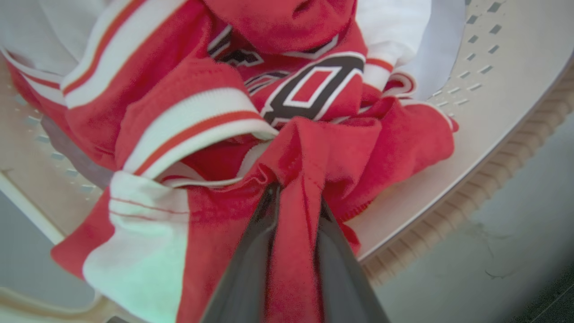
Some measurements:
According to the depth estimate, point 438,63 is 0.159 meters from the camera.
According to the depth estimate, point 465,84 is 0.135 meters from the camera.
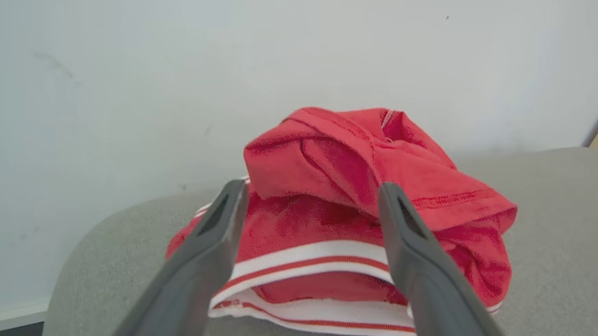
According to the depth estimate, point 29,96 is 0.357 meters from the camera.
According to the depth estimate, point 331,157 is 0.147 meters from the camera.
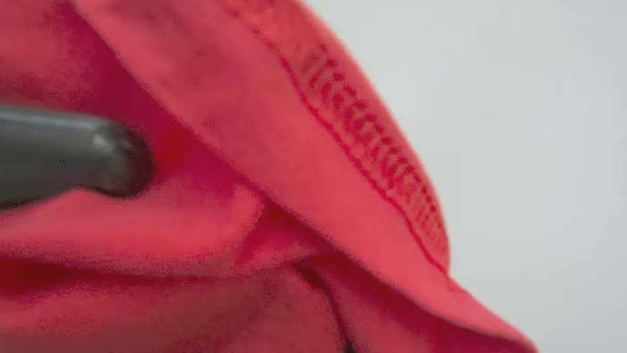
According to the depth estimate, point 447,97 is 0.555 meters from the camera.
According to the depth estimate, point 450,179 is 0.555 meters from the camera.
